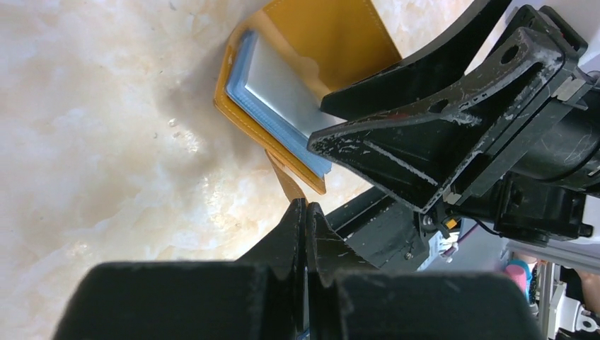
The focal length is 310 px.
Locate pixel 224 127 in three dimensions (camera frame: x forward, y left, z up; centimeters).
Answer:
(20.6, 5.4, 2.9)

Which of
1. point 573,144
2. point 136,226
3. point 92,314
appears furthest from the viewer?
point 136,226

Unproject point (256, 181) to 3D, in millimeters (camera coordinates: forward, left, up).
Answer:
(228, 36, -9)

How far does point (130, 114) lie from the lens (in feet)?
0.550

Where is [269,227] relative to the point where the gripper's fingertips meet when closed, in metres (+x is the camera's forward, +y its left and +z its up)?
(0.093, 0.028, -0.026)

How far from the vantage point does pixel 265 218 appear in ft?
0.784

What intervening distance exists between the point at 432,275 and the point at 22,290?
0.637 feet

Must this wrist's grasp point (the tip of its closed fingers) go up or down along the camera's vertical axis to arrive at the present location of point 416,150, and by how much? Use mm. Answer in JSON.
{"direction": "up", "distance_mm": 30}

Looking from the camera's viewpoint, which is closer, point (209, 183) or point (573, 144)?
point (573, 144)

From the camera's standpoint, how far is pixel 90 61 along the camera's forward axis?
153 millimetres

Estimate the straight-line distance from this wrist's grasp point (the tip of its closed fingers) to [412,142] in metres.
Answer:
0.068

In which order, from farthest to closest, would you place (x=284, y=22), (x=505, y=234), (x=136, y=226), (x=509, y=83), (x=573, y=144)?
(x=505, y=234), (x=284, y=22), (x=136, y=226), (x=573, y=144), (x=509, y=83)

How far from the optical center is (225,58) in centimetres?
18.2

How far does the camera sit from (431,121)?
15.1 cm

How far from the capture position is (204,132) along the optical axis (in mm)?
197

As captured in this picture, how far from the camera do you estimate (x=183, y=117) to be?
187 millimetres

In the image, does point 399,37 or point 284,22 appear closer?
point 284,22

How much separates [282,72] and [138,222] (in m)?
0.128

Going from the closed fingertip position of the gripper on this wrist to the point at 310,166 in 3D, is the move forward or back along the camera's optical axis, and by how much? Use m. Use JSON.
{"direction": "forward", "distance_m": 0.055}

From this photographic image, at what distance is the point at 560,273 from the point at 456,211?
110.1 centimetres

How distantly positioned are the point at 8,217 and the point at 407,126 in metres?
0.195

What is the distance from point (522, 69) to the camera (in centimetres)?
11.5

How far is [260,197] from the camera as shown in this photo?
0.764ft

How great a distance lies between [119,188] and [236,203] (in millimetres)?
75

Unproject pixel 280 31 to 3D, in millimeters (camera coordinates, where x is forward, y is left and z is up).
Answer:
(202, 16, 92)

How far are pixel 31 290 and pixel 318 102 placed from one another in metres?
0.197

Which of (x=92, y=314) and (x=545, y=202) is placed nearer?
(x=92, y=314)
